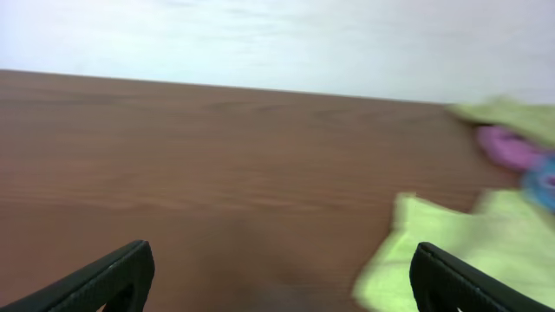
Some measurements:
Lateral shift needed to align the end effector with the cloth at pixel x=499, y=238?
[A] left by 274mm [B] right by 274mm
=> B
Along the gripper's forward direction, how far do the fingertips have left to the cloth at pixel x=499, y=238?
[A] 93mm [B] 409mm [C] 195mm
=> C
